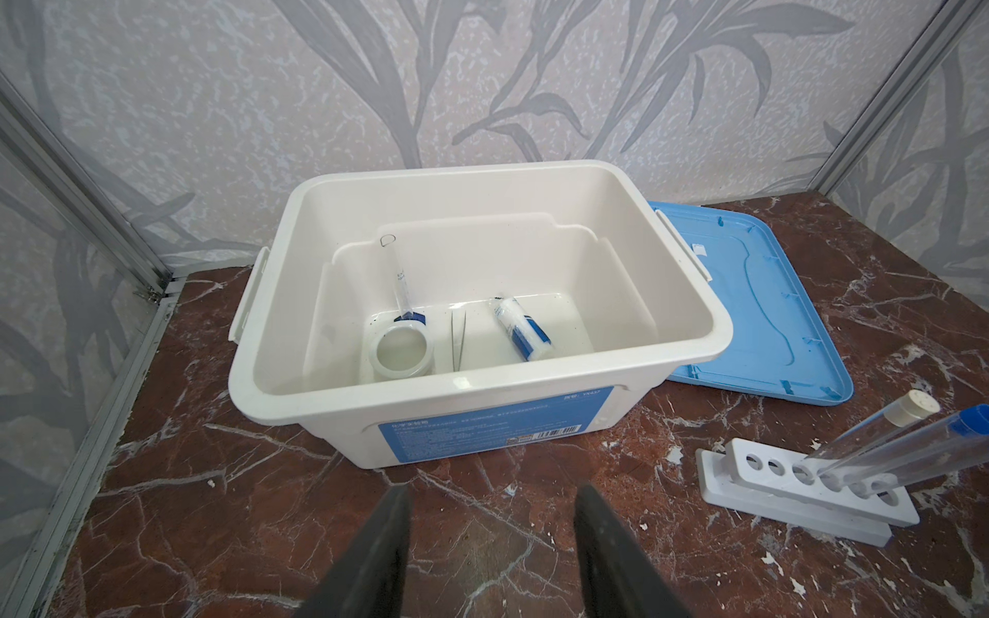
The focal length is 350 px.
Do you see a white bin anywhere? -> Yep.
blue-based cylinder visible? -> Yep.
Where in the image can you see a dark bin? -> Dark bin not found.
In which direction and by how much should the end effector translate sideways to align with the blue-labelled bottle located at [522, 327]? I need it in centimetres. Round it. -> right 4
